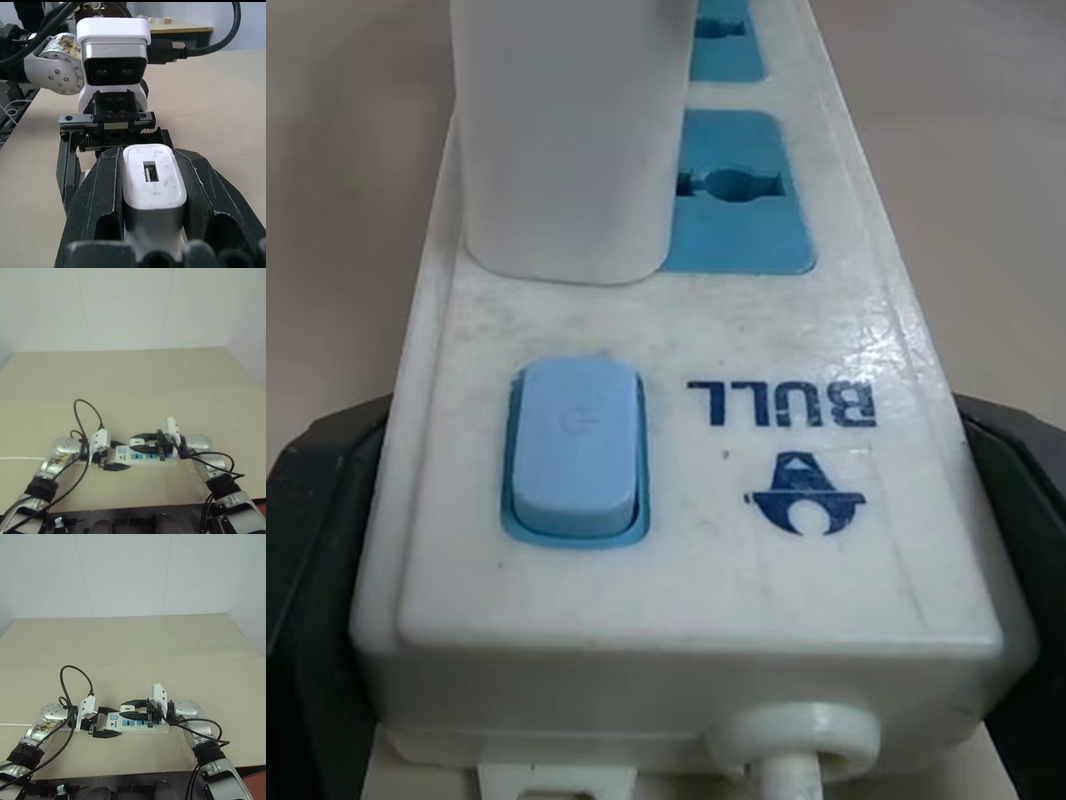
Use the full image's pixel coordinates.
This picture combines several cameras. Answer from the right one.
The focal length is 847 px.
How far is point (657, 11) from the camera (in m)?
0.07
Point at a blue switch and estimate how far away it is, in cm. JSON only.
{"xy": [574, 451], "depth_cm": 7.6}
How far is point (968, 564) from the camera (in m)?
0.07
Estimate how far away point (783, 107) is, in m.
0.12
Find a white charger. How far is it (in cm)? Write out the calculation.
Pixel: (570, 45)
Endpoints: (454, 63), (689, 63)
Apparent size = 689 − 454 = 235 px
Physical size ≈ 2.2 cm
Distance = focal length × physical size ÷ apparent size = 847 × 2.2 ÷ 235 = 7.9 cm
